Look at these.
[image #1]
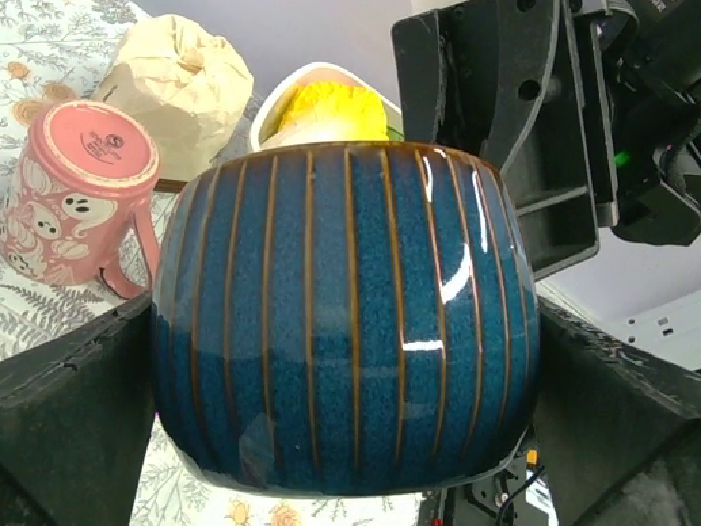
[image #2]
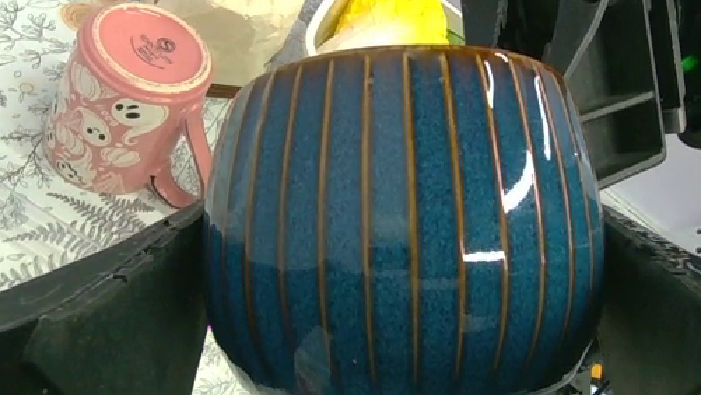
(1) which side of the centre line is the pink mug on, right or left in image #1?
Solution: left
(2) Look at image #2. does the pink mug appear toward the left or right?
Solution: left
